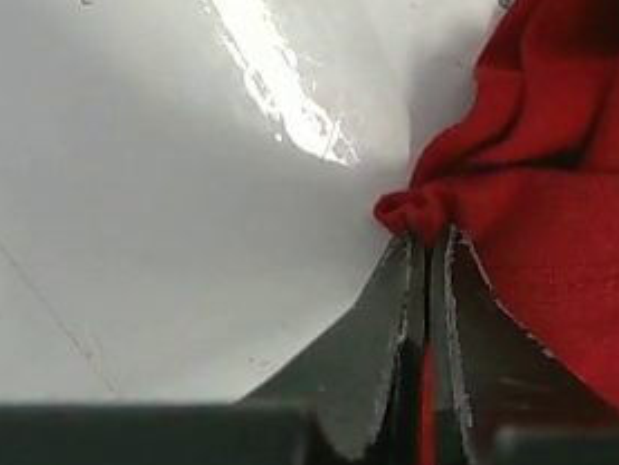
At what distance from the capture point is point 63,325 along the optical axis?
137 mm

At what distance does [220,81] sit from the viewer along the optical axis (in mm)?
132

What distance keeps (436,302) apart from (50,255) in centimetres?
5.8

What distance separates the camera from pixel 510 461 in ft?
0.116

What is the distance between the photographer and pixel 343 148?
0.142 meters

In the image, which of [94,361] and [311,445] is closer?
[311,445]

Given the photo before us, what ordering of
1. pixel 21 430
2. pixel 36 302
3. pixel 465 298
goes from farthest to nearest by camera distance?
pixel 36 302 → pixel 465 298 → pixel 21 430

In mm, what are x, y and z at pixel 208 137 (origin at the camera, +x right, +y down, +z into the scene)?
(-15, -15, 135)

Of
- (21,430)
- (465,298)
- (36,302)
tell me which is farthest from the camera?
(36,302)

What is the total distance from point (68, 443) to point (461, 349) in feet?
0.205

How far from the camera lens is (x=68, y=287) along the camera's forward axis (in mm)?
135

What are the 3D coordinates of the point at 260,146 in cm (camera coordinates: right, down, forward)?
(-0.7, -1.4, 13.8)

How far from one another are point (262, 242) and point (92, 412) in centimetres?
10.6

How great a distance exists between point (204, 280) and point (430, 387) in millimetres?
62

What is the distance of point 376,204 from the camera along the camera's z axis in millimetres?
144

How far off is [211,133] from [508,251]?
5.2cm

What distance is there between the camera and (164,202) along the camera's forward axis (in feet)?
0.445

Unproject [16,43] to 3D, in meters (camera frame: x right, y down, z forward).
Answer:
(-0.039, -0.026, 0.122)

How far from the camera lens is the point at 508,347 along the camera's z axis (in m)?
0.094

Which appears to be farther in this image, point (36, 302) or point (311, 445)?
point (36, 302)

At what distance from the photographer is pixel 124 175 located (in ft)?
0.435
